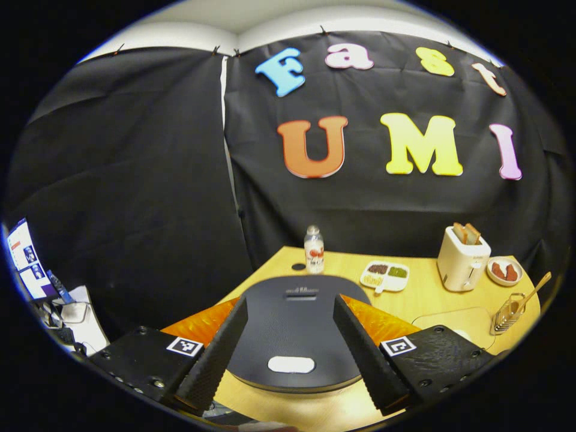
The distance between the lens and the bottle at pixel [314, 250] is 54.3cm.
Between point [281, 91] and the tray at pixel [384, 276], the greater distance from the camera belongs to point [281, 91].
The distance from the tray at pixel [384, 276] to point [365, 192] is 36.3cm.
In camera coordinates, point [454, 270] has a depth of 33.6cm.
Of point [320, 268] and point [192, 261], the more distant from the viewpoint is point [192, 261].
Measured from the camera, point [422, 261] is 54.2cm away.
